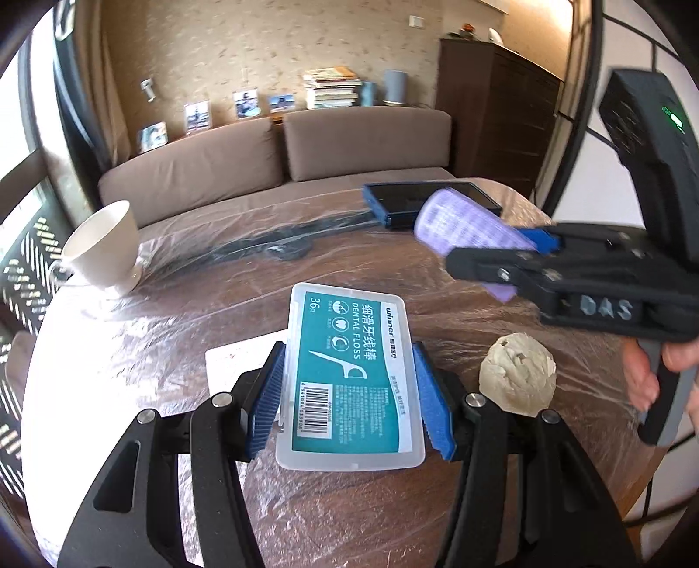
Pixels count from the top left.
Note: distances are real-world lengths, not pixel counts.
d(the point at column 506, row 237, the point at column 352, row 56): 156.4 cm
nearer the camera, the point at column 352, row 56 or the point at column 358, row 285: The point at column 358, row 285
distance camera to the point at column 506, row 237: 13.2 cm
